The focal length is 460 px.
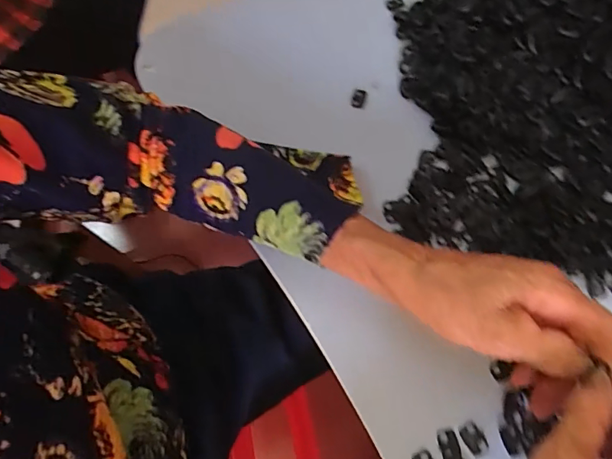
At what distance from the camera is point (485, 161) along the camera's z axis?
1.174 feet

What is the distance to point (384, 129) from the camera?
0.401 m

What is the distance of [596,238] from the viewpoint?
0.310 m

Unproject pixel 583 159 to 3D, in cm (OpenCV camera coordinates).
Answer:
(22.2, -5.6, 34.2)

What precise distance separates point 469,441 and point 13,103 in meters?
0.324

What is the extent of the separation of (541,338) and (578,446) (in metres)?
0.051

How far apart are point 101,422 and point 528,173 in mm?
347

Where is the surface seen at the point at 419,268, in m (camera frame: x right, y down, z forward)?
(0.065, 0.022, 0.258)

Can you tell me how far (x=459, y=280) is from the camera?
9.66 inches

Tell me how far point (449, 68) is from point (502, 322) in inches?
9.01

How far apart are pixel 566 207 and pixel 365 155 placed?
18.1 centimetres

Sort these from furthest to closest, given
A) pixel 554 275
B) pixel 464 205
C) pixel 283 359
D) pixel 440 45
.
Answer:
pixel 283 359
pixel 440 45
pixel 464 205
pixel 554 275

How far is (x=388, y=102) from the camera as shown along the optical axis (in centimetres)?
39.5

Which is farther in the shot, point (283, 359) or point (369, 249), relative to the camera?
point (283, 359)

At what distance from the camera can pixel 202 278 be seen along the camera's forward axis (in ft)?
1.698

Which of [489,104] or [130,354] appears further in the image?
[130,354]

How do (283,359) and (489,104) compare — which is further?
(283,359)

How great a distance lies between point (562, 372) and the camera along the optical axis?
235mm

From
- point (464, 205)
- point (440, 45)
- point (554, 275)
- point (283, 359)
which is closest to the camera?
point (554, 275)

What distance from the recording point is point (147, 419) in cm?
36.6

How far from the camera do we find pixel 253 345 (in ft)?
1.552

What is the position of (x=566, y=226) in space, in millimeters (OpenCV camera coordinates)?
(191, -2, 318)

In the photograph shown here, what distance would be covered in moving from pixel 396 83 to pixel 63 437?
34.7cm
